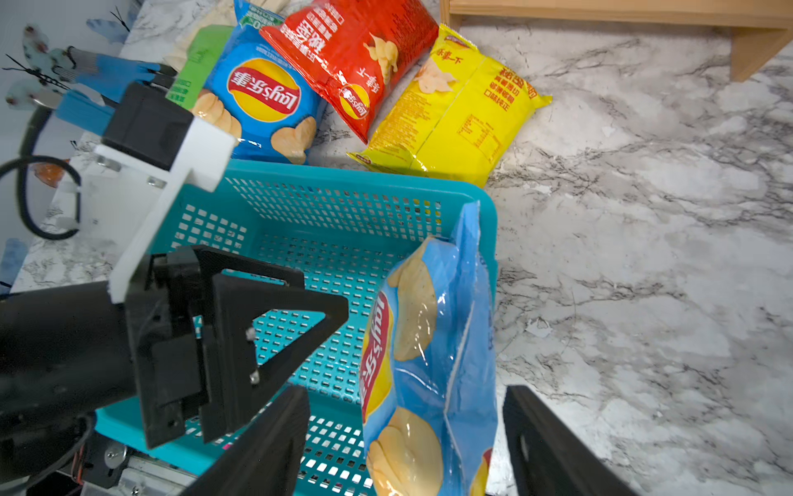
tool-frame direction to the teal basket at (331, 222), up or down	down
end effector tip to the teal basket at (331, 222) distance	27.8 centimetres
